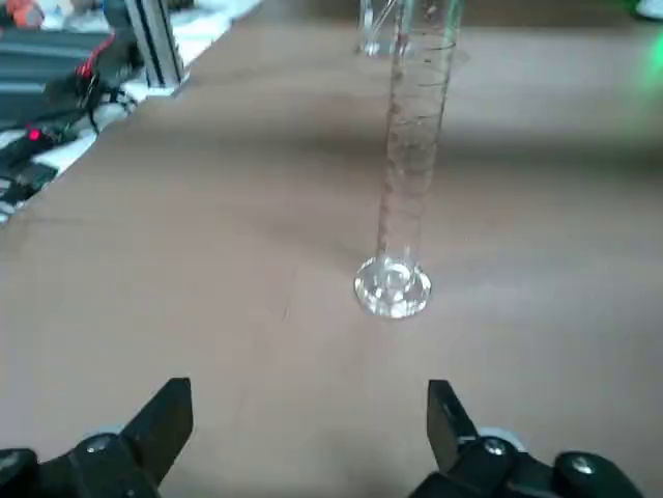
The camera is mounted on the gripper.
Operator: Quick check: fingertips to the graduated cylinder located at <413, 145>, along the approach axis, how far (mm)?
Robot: About 85 mm along the axis.
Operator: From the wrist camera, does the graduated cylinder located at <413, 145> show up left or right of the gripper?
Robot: The answer is right.
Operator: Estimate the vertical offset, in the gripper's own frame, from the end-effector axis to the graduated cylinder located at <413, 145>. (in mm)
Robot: 102 mm up in the tool frame.
